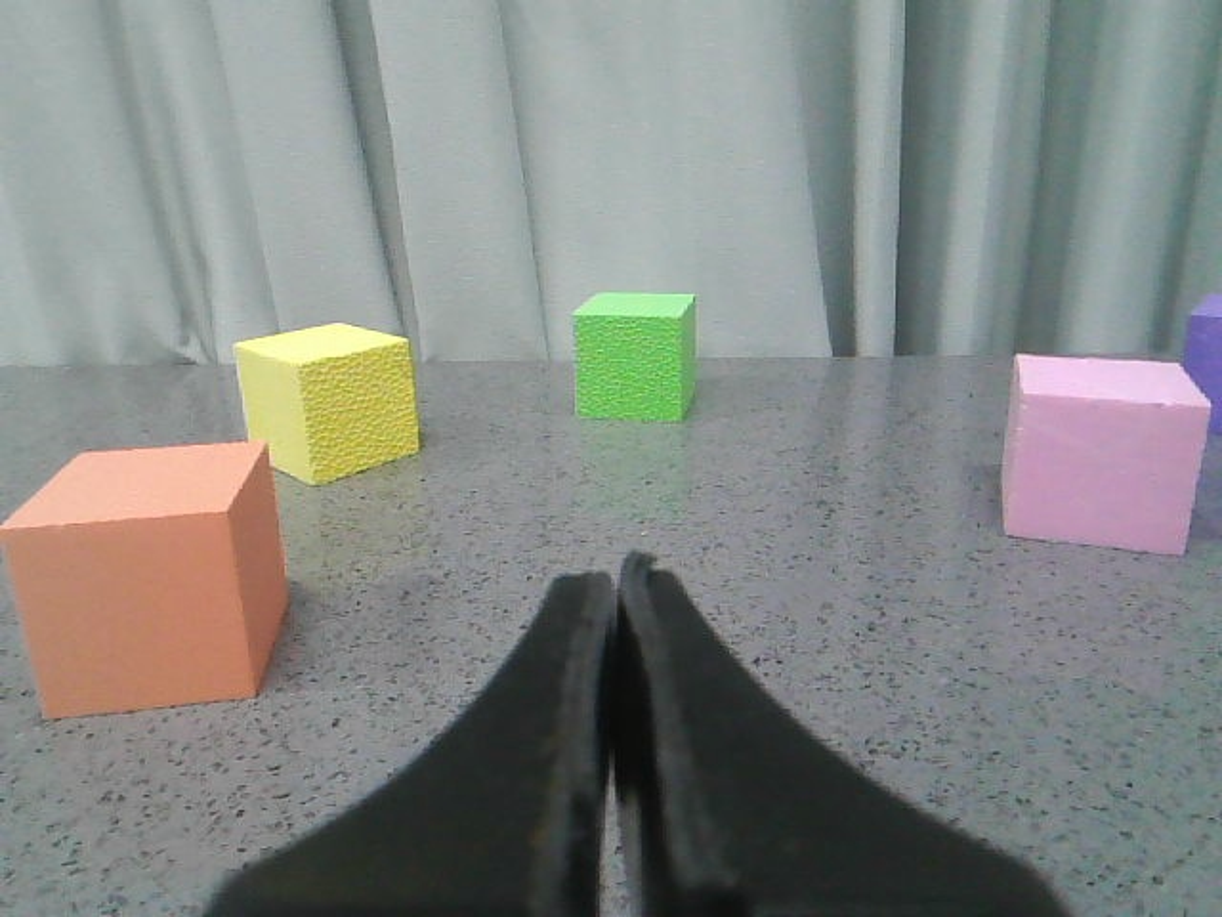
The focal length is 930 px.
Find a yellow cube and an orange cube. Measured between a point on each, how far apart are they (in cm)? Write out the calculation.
Yellow cube: pixel (329, 400), depth ≈ 44.0 cm
Orange cube: pixel (144, 575), depth ≈ 26.8 cm
Difference across the image ≈ 5.3 cm
Depth difference = 44.0 − 26.8 = 17.2 cm
Straight-line distance = √(difference across the image² + depth difference²) = √(5.3² + 17.2²) = 18.0 cm
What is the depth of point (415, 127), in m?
0.59
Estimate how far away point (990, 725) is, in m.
0.26
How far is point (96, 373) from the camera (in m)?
0.65
